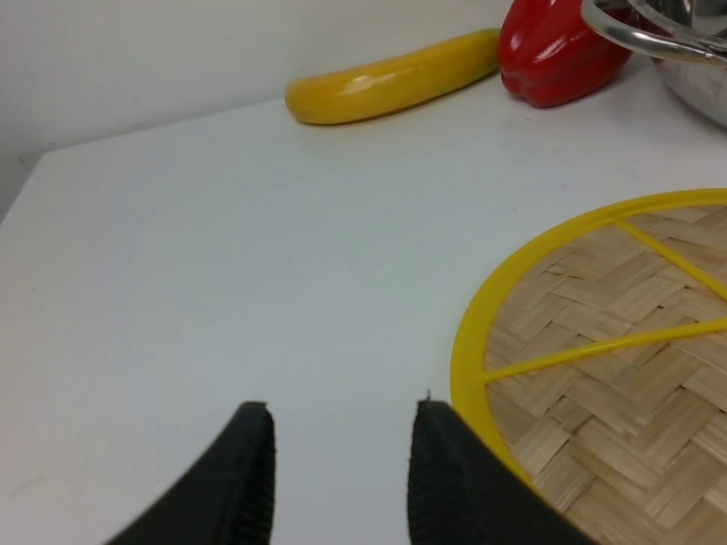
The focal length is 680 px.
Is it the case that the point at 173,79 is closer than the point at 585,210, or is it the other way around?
the point at 585,210

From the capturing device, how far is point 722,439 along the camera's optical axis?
0.746ft

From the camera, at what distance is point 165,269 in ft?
1.340

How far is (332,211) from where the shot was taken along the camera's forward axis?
0.422m

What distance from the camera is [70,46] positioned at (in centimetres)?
52.2

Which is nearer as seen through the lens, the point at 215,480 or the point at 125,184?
the point at 215,480

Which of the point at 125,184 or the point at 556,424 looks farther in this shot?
the point at 125,184

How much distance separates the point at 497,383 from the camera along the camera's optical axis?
269 millimetres

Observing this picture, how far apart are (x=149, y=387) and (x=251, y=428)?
0.807ft

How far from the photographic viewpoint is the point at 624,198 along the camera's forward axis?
14.83 inches

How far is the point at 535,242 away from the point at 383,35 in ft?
0.903

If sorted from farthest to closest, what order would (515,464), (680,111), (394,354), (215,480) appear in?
1. (680,111)
2. (394,354)
3. (515,464)
4. (215,480)

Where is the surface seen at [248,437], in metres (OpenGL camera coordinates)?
(-0.017, -0.024, -0.098)

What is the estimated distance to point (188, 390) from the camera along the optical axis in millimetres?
322

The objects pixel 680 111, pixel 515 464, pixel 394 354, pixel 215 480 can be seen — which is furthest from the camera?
pixel 680 111

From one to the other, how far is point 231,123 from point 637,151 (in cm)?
30.6

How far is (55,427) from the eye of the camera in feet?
1.050

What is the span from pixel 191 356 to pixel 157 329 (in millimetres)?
36

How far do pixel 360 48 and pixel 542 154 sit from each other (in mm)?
198

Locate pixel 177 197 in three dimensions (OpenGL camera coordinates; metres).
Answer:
(-0.130, 0.053, -0.475)

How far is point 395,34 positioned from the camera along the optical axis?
1.792 ft

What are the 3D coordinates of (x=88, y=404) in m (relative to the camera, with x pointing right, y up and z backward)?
(-0.134, -0.065, -0.328)

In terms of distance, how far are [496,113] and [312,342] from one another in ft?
0.781
